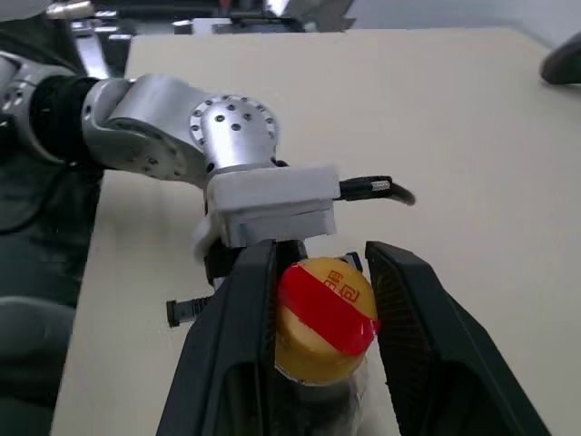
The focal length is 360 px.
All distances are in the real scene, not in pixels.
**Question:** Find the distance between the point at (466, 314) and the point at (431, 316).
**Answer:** Between the point at (466, 314) and the point at (431, 316), the distance is 0.8 centimeters.

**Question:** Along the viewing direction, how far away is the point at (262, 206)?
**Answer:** The camera's distance to the point at (262, 206) comes out to 14.2 centimeters.

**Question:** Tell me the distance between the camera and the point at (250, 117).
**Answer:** Seen from the camera, the point at (250, 117) lies at a depth of 22.2 centimeters.

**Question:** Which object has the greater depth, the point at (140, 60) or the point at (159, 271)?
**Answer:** When the point at (140, 60) and the point at (159, 271) are compared by camera distance, the farther is the point at (140, 60).

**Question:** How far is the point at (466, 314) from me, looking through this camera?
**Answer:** Along the camera's viewing axis, the point at (466, 314) is 6.9 centimeters out.

